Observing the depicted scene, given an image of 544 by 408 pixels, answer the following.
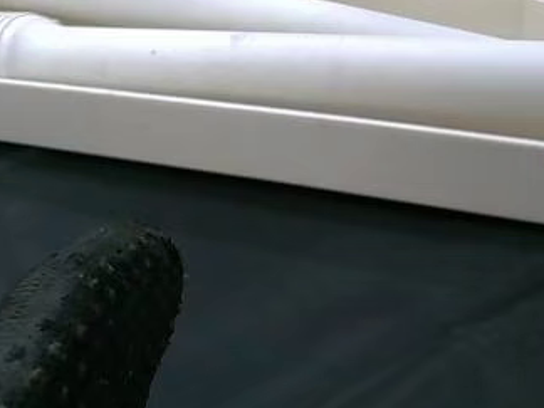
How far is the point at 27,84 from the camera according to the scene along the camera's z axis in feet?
0.853

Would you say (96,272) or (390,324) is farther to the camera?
(390,324)

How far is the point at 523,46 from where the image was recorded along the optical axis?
0.200m

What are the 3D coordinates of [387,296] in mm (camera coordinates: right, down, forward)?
(35, 28, 206)

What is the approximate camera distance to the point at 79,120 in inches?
10.27

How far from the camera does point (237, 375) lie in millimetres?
196

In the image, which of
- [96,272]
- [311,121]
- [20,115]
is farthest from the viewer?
[20,115]

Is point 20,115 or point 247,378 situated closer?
point 247,378

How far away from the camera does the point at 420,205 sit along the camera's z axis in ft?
0.746

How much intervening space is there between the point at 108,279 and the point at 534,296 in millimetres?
150

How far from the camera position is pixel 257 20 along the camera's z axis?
0.859 ft

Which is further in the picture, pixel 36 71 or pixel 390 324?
pixel 36 71

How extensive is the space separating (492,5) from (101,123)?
15.7 cm

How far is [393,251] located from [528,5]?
0.115 metres

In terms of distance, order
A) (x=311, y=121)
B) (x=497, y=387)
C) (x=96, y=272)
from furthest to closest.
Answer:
1. (x=311, y=121)
2. (x=497, y=387)
3. (x=96, y=272)

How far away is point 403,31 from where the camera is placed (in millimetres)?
232

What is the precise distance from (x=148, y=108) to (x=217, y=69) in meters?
0.027

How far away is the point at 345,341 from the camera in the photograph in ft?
0.652

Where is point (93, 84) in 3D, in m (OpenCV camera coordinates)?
(-0.068, -0.046, 0.268)

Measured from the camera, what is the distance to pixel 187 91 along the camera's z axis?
24.6 cm

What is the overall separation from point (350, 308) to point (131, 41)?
130 millimetres

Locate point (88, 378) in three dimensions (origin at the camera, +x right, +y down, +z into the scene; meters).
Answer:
(-0.018, 0.017, 0.071)

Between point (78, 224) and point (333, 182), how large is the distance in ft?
0.301
